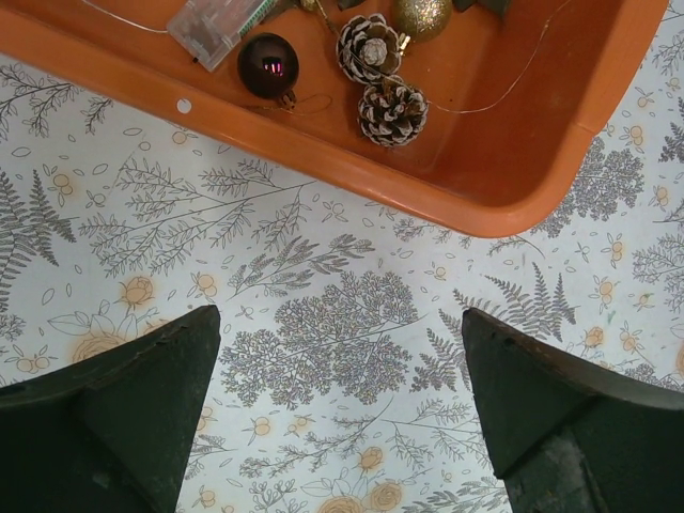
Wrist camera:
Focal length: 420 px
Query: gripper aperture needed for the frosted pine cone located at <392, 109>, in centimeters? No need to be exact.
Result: It's about 4 cm across.
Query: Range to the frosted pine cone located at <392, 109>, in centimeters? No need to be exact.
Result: It's 26 cm away.
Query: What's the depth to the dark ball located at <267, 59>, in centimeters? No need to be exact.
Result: Roughly 24 cm from the viewpoint.
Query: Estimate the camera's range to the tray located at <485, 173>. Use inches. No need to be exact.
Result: Somewhere near 10 in.
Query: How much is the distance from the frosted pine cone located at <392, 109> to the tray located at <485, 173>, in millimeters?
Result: I'd say 69 mm.
